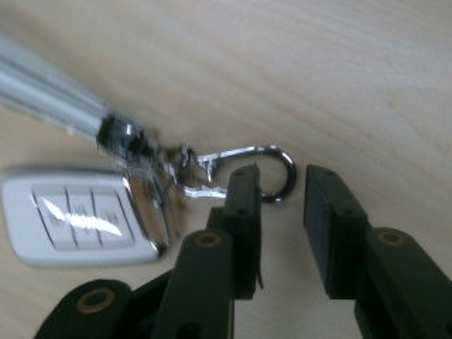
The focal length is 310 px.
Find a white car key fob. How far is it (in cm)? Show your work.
Location: (86, 216)
Opposite edges: (6, 217), (168, 217)
Apparent size = 168 - 6 = 162 px
Real size ≈ 6.1 cm
Depth = focal length × real size / apparent size = 310 × 6.1 / 162 = 11.7 cm
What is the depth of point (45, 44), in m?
0.12
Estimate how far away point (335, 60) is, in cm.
11.1
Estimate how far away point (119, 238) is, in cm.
11.7
